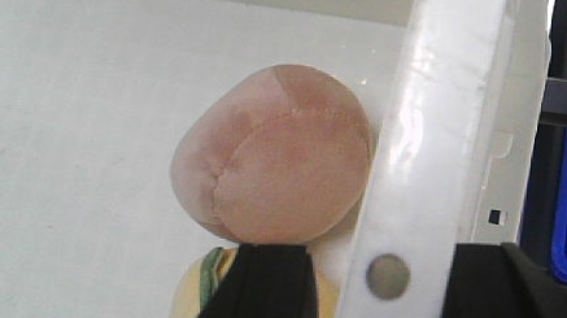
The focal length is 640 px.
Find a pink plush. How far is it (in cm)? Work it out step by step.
Pixel: (279, 166)
Edge pixels: (209, 230), (350, 89)
Span in pixels = sqrt((350 - 209)^2 + (230 - 89)^2) = 199 px
Real span ≈ 9.2 cm
Depth = focal length * real span / span in pixels = 640 * 9.2 / 199 = 29.6 cm
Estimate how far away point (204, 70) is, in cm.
37.5
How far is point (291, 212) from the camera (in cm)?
28.1
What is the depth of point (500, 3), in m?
0.10
